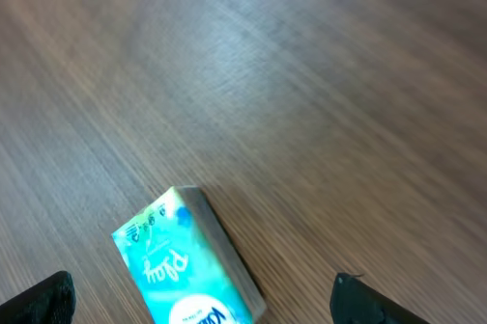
- the teal tissue pack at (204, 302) forward separation from fingertips along the gripper's pointing direction (meters): 0.03
- TCP correction for the teal tissue pack (meters; use signs: + is right and down): (0.00, 0.04)
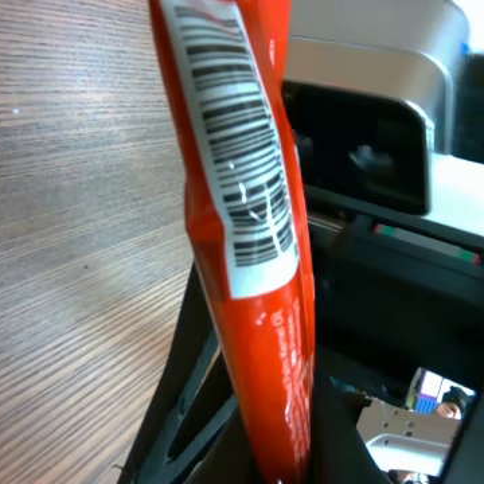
- TCP correction for the barcode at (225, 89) (meters; count right and down as positive): (-0.01, -0.07)
